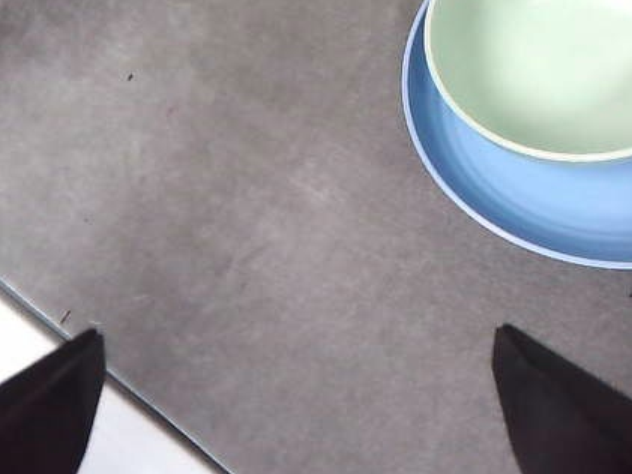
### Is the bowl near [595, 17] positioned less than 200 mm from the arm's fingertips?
No

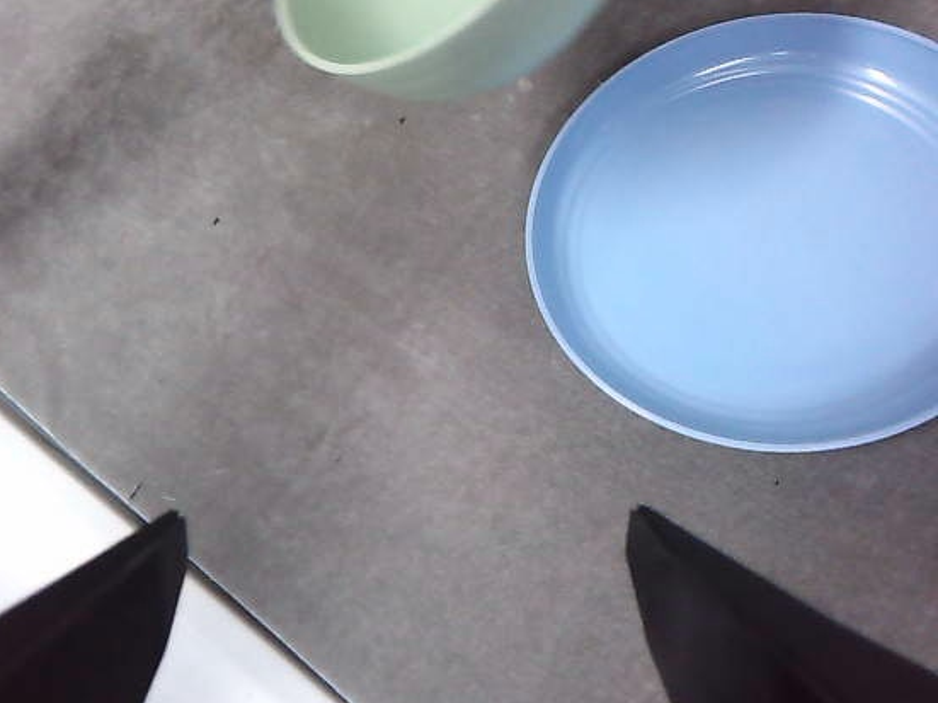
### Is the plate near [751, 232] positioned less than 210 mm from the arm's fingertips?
No

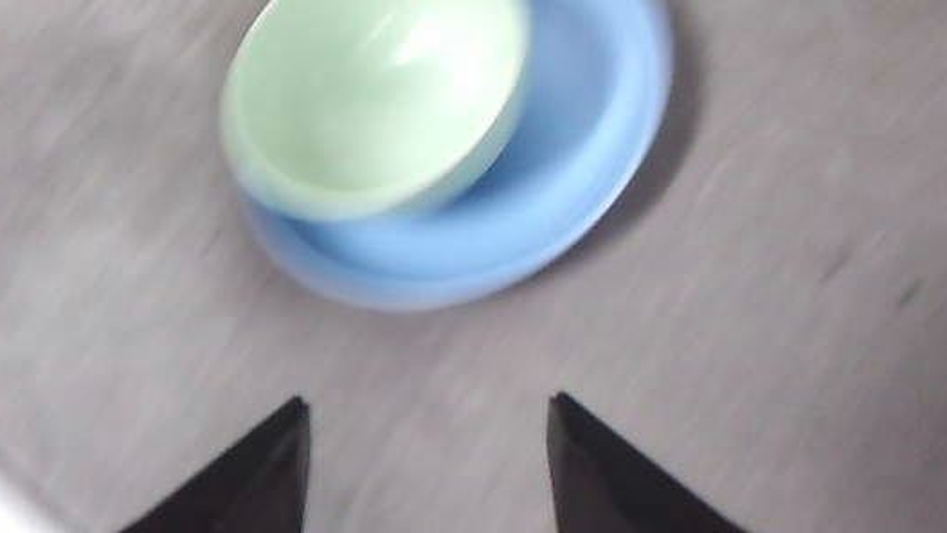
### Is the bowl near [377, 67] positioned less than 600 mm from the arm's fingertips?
Yes

